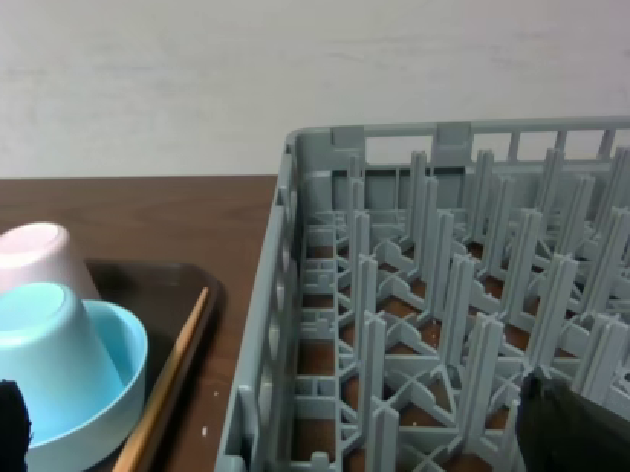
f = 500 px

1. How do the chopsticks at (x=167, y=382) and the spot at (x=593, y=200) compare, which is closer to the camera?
chopsticks at (x=167, y=382)
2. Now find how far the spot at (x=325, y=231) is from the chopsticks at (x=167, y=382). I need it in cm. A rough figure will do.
22
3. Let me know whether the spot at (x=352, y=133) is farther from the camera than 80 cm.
No.
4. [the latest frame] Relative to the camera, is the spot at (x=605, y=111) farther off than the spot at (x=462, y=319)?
Yes.
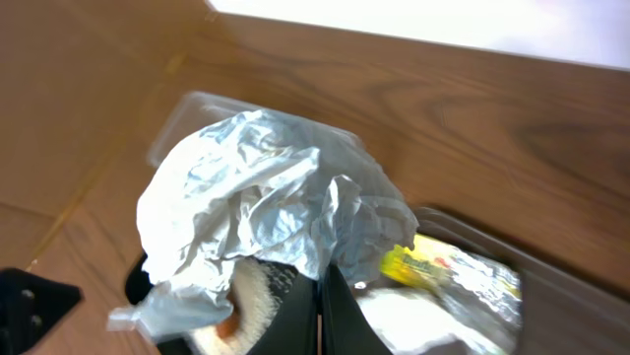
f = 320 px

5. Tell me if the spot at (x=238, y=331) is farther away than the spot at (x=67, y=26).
No.
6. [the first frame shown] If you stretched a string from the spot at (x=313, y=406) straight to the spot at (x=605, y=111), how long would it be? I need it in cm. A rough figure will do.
47
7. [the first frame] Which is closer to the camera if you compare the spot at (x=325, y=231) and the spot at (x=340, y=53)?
spot at (x=325, y=231)
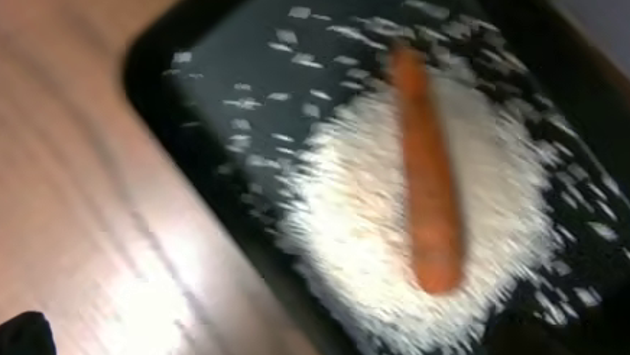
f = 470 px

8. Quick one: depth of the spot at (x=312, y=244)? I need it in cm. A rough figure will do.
26
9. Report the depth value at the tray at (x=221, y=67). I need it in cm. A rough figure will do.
26
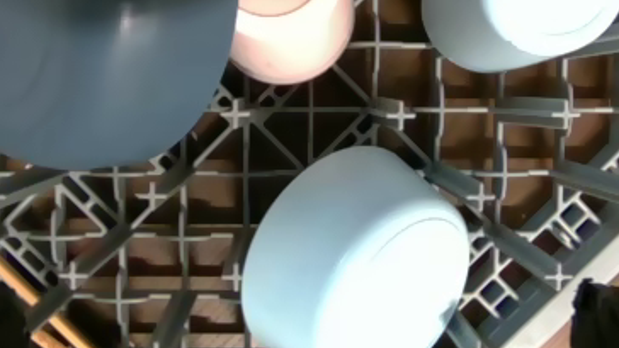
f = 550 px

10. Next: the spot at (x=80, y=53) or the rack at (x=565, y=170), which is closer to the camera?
spot at (x=80, y=53)
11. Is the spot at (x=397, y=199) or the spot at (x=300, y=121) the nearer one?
spot at (x=397, y=199)
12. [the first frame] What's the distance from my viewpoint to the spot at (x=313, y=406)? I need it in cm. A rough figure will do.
29
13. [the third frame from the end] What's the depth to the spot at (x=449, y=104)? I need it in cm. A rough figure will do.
41
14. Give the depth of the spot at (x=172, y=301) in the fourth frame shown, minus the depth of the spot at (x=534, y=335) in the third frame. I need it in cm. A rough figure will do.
23
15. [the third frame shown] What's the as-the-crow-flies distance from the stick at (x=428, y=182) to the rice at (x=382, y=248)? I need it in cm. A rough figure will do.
5
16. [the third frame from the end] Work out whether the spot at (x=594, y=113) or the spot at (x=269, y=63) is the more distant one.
spot at (x=269, y=63)
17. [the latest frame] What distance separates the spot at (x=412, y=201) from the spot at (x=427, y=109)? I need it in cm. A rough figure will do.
11
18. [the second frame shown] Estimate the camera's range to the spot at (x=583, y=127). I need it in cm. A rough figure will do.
33
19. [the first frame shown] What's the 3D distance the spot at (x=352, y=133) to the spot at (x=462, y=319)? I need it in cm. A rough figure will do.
22
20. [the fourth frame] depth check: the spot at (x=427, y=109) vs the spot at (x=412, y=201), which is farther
spot at (x=427, y=109)
